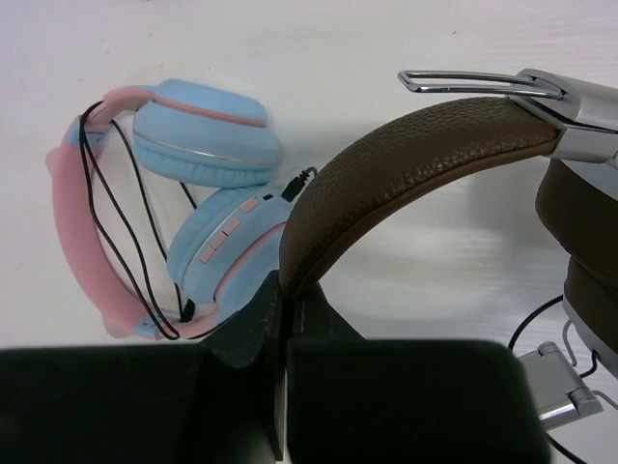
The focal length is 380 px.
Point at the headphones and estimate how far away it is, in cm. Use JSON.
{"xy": [198, 134], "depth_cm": 20.4}
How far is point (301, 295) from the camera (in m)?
0.110
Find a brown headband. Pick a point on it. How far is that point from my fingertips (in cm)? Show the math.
Where the fingertips would meet: at (295, 279), depth ≈ 14.9 cm
Brown headband: at (440, 144), depth ≈ 9.2 cm
Ahead = object depth − fingertip depth = 9.2 − 14.9 = -5.7 cm
Right of the fingertips ≈ 3.8 cm
Down from the fingertips ≈ -4.0 cm
Straight-line distance = √(ahead² + right² + down²) = √((-5.7)² + 3.8² + (-4.0)²) = 7.9 cm
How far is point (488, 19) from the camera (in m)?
0.221
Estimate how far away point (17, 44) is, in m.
0.313
